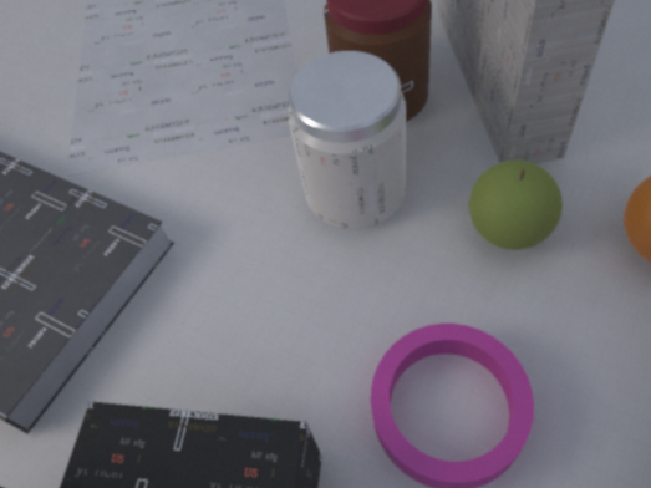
1. Estimate depth: point (26, 147). Give it in centimetres.
57.2 cm
2. How far is point (440, 260) located from the jar at (384, 20) in centimetres?
17.9 cm
3. Could you estimate how far the jar at (384, 20) is from the camera in centimetres?
44.4 cm
4. Compute the norm of the vector from point (374, 39) to point (502, 65). Give it in centimetres.
9.6 cm
5. Estimate the distance from the camera to point (502, 65). Give it in centimetres.
45.0 cm
